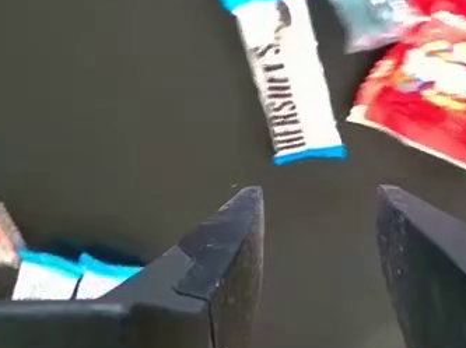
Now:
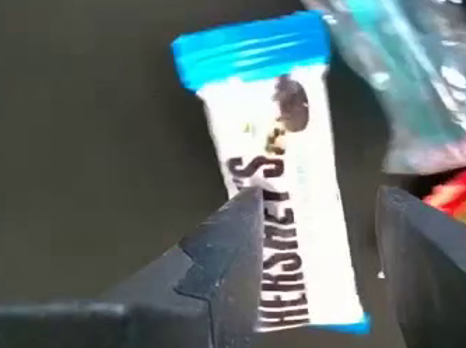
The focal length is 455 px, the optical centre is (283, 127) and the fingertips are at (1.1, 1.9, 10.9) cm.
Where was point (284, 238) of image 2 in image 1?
[283, 91]
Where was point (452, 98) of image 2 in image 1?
[379, 5]
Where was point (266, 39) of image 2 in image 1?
out of view
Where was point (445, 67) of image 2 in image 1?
out of view
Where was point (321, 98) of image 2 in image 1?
[304, 8]
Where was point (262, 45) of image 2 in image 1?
out of view
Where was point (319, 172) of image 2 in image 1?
[304, 50]
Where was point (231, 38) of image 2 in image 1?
out of view
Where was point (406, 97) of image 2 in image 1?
[353, 5]
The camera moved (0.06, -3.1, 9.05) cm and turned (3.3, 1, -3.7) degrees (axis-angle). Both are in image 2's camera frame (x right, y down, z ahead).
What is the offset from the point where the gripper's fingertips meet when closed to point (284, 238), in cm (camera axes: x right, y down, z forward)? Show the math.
Match in image 1: (283, 91)
Lens distortion: small
With the camera's turn undone = (283, 91) rotated by (-3.3, -1, 3.7) degrees = (277, 117)
Parallax in y = 117 − 238 = -121 px
Pixels from centre = 117 − 127 = -10 px
Depth = (focal length × move down − pixels from centre × move ahead) ÷ parallax = (455 × (-3.1) − (-10) × 9.05) ÷ (-121) = (-1410.5 − (-90.5)) ÷ (-121) = -1320 ÷ (-121) = 10.9 cm
Right of the camera = (x − centre x) × depth ÷ focal length = (284 − 283) × 10.9 ÷ 455 = 0.0 cm
Down from the camera = (y − centre y) × depth ÷ focal length = (238 − 127) × 10.9 ÷ 455 = 2.7 cm
From the fingertips = (right, down, depth) − fingertips = (0.0, 2.7, 10.9) − (1.1, 1.9, 10.9) = (-1.1, 0.8, 0.0) cm
Between the fingers? yes
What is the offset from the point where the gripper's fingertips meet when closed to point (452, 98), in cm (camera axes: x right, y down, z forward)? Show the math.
Match in image 1: (379, 5)
Lens distortion: small
With the camera's turn undone = (379, 5) rotated by (-3.3, -1, 3.7) degrees = (376, 39)
Parallax in x = 376 − 452 = -76 px
Pixels from centre = 376 − 283 = 93 px
Depth = (focal length × move right − pixels from centre × move ahead) ÷ parallax = (455 × 0.06 − 93 × 9.05) ÷ (-76) = (27.3 − 841.65) ÷ (-76) = -814.35 ÷ (-76) = 10.7 cm
Right of the camera = (x − centre x) × depth ÷ focal length = (452 − 283) × 10.7 ÷ 455 = 4.0 cm
Down from the camera = (y − centre y) × depth ÷ focal length = (98 − 127) × 10.7 ÷ 455 = -0.7 cm
From the fingertips = (right, down, depth) − fingertips = (4.0, -0.7, 10.7) − (1.1, 1.9, 10.9) = (2.9, -2.6, -0.2) cm
Between the fingers? no
